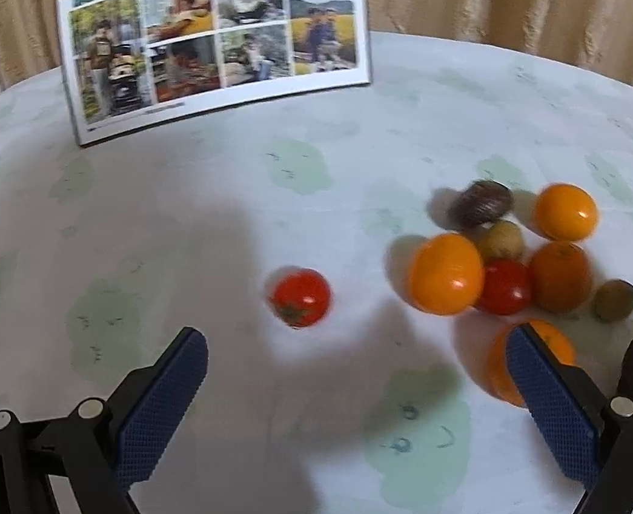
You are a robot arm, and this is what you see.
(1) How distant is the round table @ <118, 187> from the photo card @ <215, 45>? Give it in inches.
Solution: 5.9 inches.
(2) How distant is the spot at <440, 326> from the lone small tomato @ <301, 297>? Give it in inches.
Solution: 2.7 inches.
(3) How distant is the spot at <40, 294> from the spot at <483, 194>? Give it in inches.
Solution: 10.5 inches.
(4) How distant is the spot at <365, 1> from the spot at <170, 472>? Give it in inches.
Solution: 15.4 inches.
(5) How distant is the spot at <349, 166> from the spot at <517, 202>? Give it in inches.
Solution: 4.8 inches.
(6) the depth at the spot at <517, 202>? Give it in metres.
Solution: 0.229 metres.
